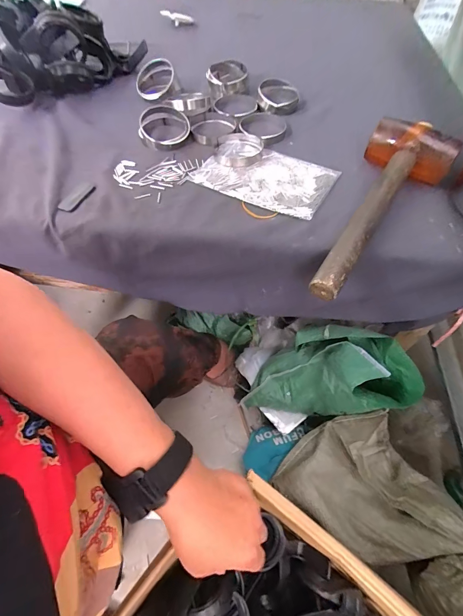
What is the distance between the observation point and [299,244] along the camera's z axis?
0.343 meters

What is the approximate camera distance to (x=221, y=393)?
0.746 m

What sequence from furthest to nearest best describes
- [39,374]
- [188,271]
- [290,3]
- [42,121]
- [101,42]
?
[290,3]
[101,42]
[42,121]
[188,271]
[39,374]

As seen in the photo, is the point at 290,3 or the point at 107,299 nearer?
the point at 107,299

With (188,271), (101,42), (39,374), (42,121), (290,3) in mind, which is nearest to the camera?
(39,374)

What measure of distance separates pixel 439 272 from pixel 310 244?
5.81 inches

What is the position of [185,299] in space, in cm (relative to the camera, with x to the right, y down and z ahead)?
(-6.9, -1.3, 45.6)

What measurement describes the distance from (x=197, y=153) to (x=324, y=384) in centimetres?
44.0

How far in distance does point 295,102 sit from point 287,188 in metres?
0.206

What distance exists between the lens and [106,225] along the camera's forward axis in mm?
354

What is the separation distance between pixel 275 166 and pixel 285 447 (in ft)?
1.627

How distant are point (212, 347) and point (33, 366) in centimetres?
35.4

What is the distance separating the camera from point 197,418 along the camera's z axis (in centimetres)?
69.0

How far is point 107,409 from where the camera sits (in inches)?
9.18

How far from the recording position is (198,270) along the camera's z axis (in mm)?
397

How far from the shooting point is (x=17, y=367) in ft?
0.703

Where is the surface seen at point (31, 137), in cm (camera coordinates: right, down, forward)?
(-30.1, -25.8, 45.6)

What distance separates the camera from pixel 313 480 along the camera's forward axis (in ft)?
1.698

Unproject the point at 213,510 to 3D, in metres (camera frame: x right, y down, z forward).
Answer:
(-0.015, 0.168, 0.250)

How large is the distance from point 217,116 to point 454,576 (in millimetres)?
761

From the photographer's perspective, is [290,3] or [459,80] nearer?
[459,80]

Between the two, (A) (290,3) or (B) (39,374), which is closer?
(B) (39,374)

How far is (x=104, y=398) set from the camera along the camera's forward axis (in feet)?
0.767
